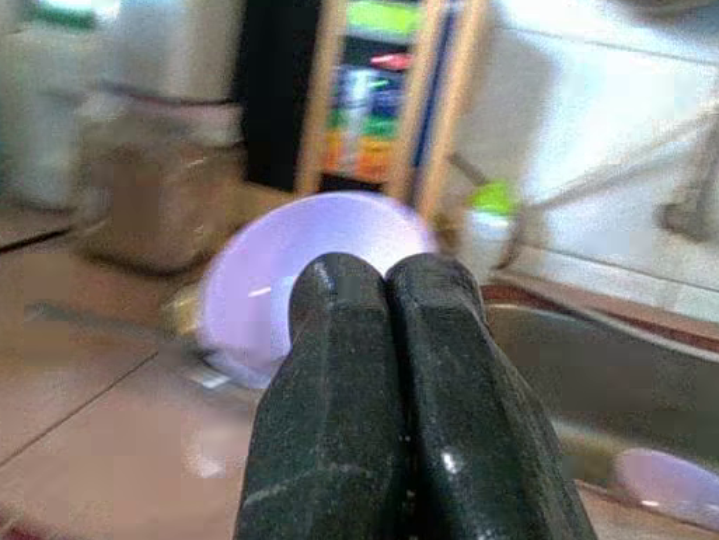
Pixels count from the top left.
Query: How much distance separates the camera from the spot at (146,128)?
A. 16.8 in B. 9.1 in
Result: A
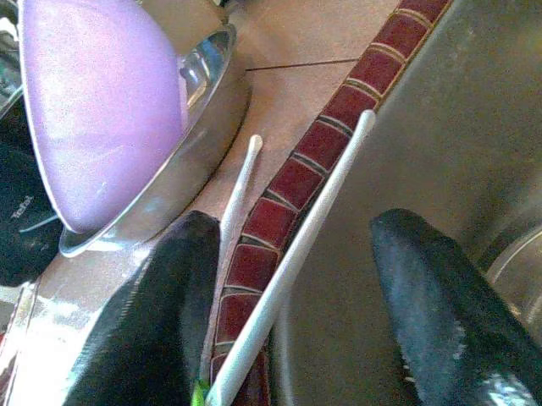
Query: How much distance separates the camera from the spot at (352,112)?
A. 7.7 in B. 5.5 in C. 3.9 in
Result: B
